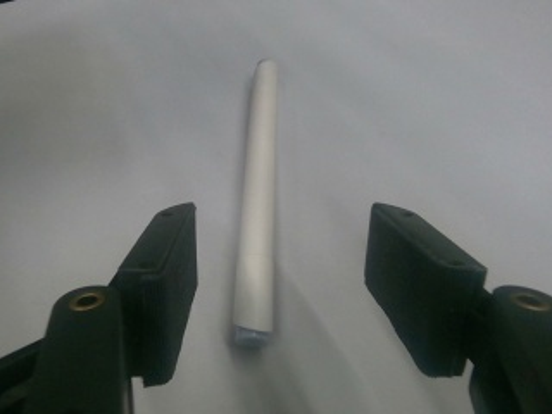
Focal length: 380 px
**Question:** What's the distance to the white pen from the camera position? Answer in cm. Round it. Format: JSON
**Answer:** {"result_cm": 15}

